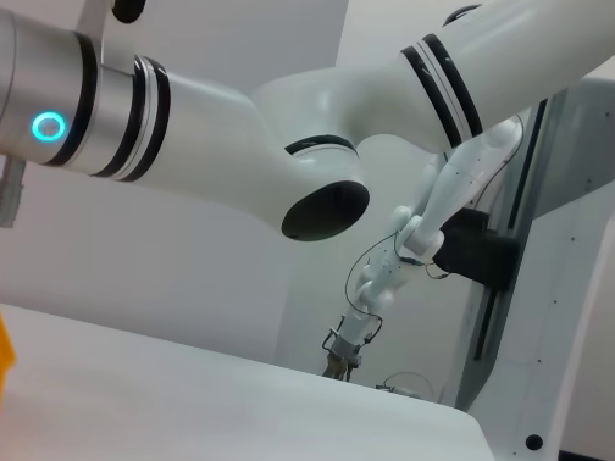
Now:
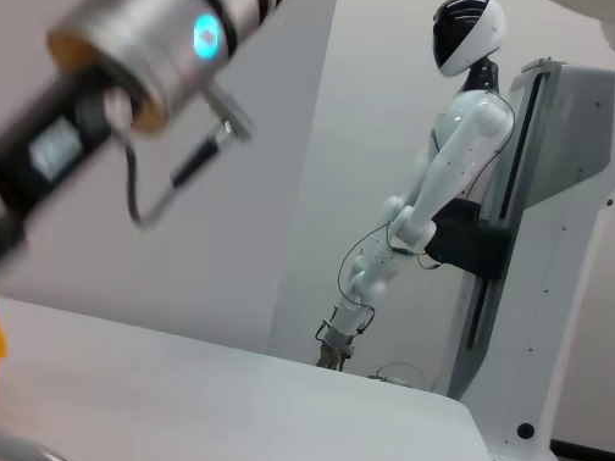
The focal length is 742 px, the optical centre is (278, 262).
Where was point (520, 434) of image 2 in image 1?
[528, 446]
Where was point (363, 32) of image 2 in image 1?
[371, 42]
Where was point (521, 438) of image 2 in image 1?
[529, 449]
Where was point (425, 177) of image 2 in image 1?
[433, 187]
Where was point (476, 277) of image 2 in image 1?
[484, 287]
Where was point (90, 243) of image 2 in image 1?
[98, 252]
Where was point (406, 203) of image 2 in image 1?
[415, 212]
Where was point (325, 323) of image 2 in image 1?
[332, 332]
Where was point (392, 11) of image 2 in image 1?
[400, 21]
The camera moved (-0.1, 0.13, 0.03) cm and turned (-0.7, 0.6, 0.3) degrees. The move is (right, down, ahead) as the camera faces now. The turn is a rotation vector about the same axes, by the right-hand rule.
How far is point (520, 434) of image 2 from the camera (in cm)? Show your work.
Same point in image 1: (528, 446)
Lens distortion: small
Corrected for the turn = (528, 446) rotated by (0.7, -0.6, -0.3) degrees = (520, 435)
Shift in y = 435 − 434 = 1 px, too small to triangulate
Depth by eye ≈ 200.3 cm
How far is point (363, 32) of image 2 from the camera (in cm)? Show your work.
Same point in image 1: (371, 42)
Lens distortion: small
Corrected for the turn = (371, 42) rotated by (0.7, -0.6, -0.3) degrees = (362, 32)
Shift in x = 362 − 363 = -1 px, too small to triangulate
Depth by eye ≈ 262.1 cm
